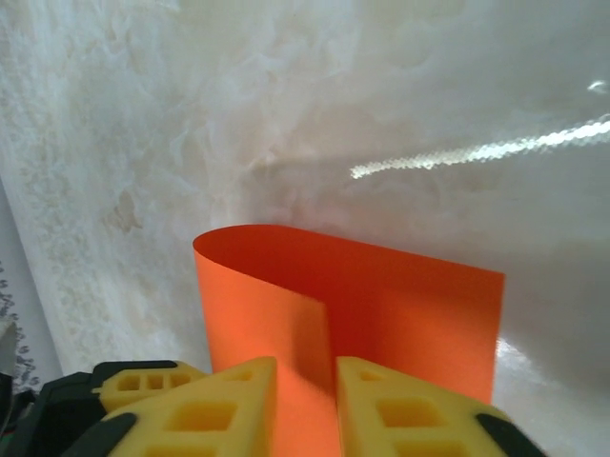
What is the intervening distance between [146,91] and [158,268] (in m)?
0.11

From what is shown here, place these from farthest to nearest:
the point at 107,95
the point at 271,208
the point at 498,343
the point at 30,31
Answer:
the point at 30,31 > the point at 107,95 > the point at 271,208 > the point at 498,343

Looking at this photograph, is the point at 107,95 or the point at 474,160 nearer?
the point at 474,160

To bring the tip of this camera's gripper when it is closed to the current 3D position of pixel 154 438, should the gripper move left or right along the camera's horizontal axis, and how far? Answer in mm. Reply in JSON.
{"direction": "left", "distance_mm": 24}

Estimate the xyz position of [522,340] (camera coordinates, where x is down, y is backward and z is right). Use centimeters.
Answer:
(2.6, -9.0, 5.3)

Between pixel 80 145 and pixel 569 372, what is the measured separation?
1.067 ft

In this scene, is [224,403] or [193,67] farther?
[193,67]

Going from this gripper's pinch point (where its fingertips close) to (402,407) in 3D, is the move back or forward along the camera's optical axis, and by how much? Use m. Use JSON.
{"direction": "back", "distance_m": 0.023}

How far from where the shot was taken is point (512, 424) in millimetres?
60

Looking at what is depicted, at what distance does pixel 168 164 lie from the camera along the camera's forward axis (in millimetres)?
195

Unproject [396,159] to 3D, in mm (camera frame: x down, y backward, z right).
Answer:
(-20, -102, 25)

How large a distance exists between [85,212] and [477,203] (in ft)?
1.07

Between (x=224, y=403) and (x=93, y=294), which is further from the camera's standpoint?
(x=93, y=294)

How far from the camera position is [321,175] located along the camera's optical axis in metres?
0.12

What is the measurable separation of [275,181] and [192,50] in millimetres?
70

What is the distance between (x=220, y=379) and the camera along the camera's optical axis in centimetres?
7.6

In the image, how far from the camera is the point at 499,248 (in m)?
0.09

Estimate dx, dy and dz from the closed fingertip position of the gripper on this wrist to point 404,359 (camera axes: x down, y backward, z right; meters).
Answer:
(-0.001, -0.007, 0.026)

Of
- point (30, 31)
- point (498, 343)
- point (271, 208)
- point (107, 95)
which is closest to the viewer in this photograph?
point (498, 343)

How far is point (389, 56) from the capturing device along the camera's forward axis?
0.316ft

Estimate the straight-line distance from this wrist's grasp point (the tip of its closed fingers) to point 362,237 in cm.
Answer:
4.5

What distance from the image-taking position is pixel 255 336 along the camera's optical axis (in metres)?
0.10

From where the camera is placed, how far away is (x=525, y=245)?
0.08 m

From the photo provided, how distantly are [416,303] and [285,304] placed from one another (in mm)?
34

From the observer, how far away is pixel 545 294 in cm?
8.4

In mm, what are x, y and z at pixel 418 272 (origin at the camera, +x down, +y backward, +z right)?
(11, -99, 30)

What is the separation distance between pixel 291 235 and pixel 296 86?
50 mm
